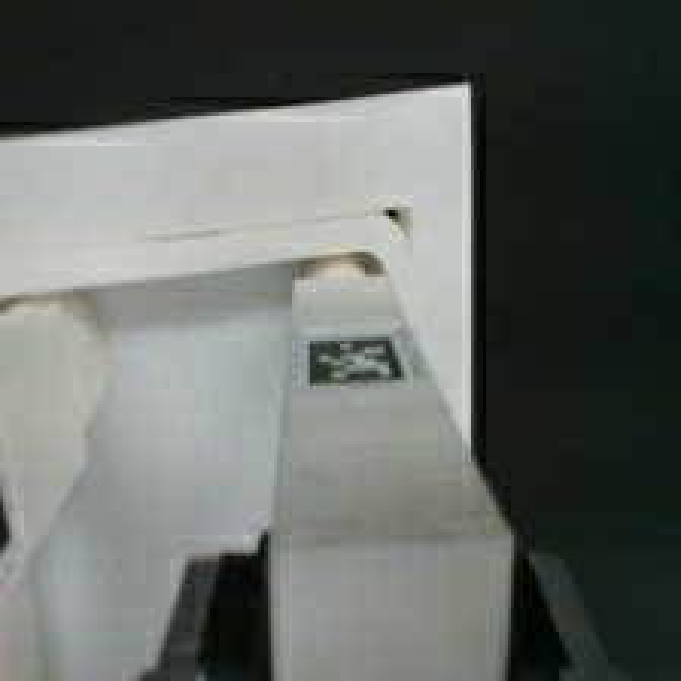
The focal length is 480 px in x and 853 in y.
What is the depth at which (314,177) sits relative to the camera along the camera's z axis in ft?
0.513

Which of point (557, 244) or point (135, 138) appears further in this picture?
point (557, 244)

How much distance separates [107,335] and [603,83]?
0.659ft

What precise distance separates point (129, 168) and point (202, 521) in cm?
8.6

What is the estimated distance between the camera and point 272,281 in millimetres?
186

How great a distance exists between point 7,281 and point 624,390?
0.781 ft

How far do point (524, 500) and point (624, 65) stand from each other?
0.358 feet

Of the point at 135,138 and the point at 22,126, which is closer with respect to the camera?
the point at 135,138

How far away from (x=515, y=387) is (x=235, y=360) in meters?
0.118

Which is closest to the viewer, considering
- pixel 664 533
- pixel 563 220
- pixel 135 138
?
pixel 135 138

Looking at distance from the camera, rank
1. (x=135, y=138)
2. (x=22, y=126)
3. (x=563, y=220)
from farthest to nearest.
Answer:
(x=563, y=220) > (x=22, y=126) > (x=135, y=138)

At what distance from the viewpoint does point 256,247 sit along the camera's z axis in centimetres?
15.7

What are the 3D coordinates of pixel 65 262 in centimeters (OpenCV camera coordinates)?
(-8.8, -1.3, 15.2)

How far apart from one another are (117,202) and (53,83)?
45 mm

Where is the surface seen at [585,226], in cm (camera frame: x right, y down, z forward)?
(9.9, -2.5, 20.0)

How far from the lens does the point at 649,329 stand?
0.210m

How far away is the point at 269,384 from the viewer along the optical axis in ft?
0.628

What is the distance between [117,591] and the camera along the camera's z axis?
0.643 feet

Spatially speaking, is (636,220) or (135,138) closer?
(135,138)

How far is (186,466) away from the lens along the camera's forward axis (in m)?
0.192

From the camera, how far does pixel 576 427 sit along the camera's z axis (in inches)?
8.35

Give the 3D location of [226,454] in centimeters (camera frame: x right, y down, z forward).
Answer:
(-4.8, 2.7, 19.4)

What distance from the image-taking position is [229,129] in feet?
0.495
